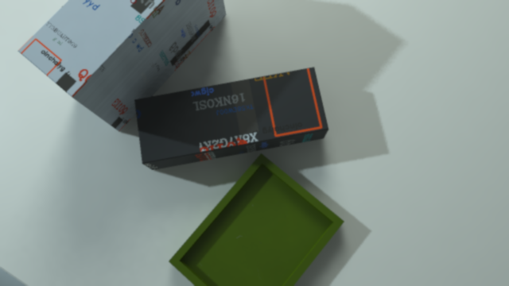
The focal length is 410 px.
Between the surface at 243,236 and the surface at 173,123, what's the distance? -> 4.6 in
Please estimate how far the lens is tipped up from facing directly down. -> 13°
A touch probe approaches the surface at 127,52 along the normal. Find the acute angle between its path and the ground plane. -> 0°
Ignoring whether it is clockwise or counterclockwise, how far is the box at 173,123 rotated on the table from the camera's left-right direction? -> 10°
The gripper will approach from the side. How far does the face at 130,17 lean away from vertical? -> 90°
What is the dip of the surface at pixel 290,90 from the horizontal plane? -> 0°
